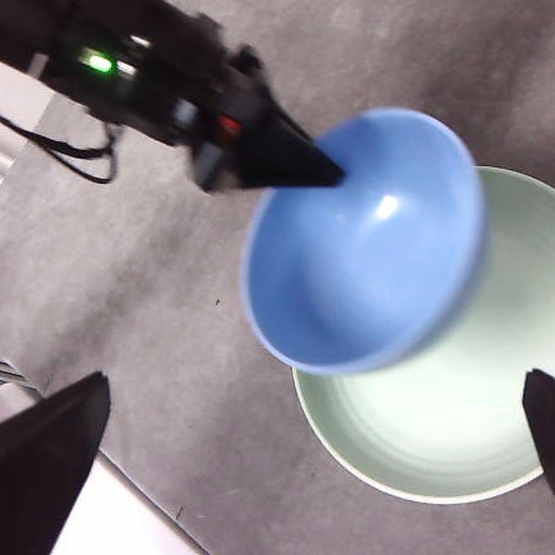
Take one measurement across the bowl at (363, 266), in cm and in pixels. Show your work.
True size ≈ 14.2 cm
Edges: (269, 351), (464, 146)
Size in the image = √((464 − 269)² + (351 − 146)²) = 283 px
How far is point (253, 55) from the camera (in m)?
0.30
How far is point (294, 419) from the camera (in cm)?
38.2
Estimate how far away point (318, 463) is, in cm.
36.2
